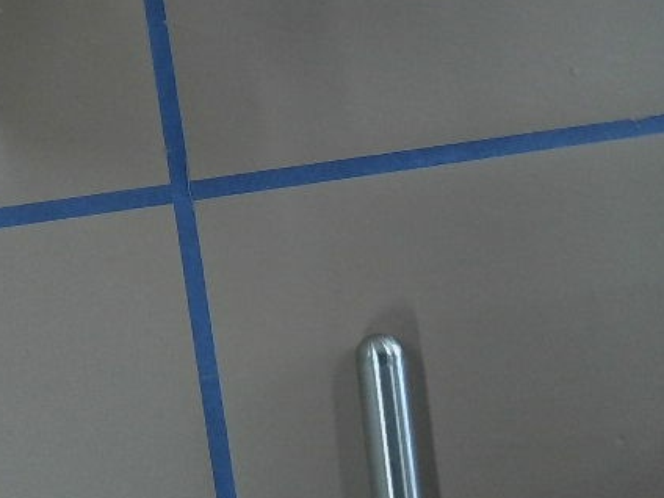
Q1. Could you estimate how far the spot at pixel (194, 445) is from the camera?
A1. around 364 millimeters

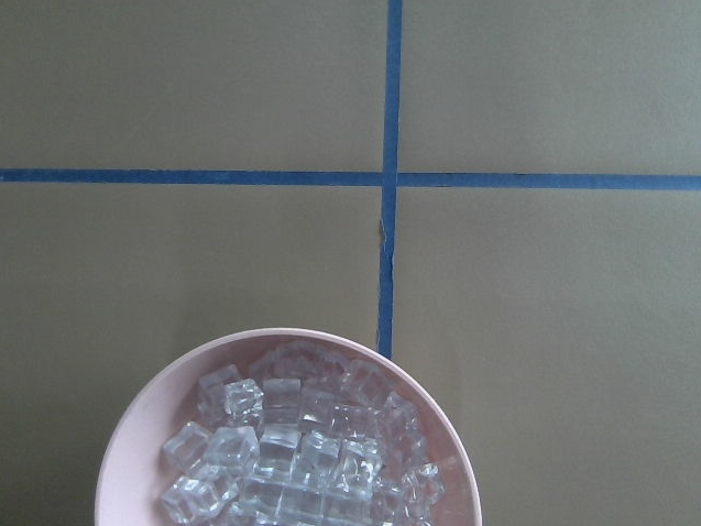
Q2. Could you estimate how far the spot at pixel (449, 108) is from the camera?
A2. around 357 millimeters

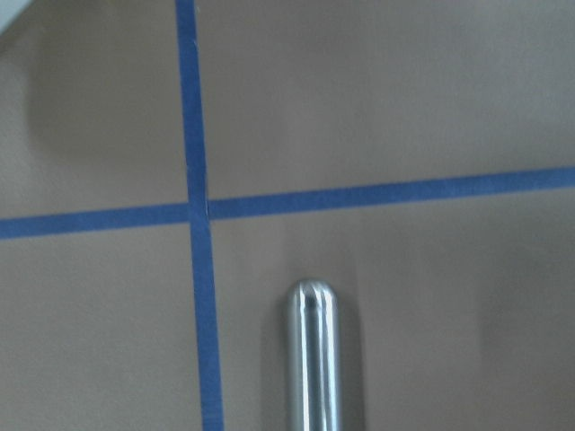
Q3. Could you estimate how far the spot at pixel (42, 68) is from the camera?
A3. around 208 millimeters

